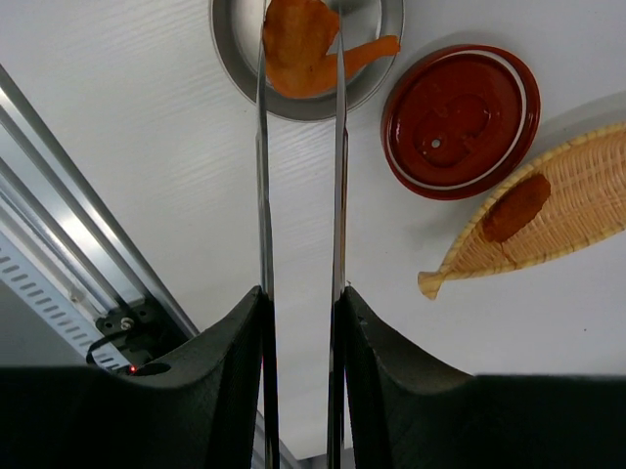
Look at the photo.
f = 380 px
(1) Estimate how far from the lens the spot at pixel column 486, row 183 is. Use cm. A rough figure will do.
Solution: Estimated at 32 cm.
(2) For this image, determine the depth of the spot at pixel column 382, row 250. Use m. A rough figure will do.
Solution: 0.36 m.
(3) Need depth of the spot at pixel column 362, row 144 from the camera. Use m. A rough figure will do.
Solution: Looks like 0.31 m.
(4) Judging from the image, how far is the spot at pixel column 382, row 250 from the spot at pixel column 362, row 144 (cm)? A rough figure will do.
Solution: My estimate is 11 cm.
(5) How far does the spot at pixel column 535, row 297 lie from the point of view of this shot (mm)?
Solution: Around 403 mm.
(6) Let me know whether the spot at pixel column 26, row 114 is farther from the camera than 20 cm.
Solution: yes
